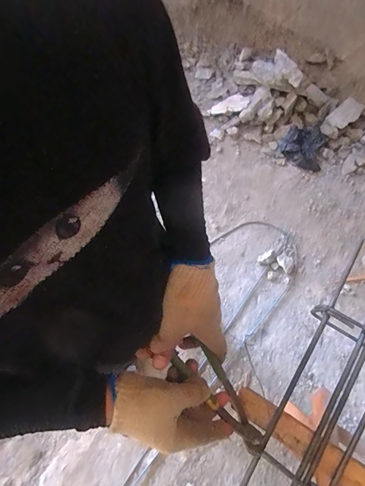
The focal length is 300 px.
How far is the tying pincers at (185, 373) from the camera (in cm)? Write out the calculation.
Edge pixels: (174, 353), (263, 437)
Real size ≈ 17.4 cm
Size in pixels = √((263 - 174)² + (437 - 353)²) = 122 px
Distance from the camera = focal length · real size / size in pixels = 300 · 17.4 / 122 = 42.8 cm
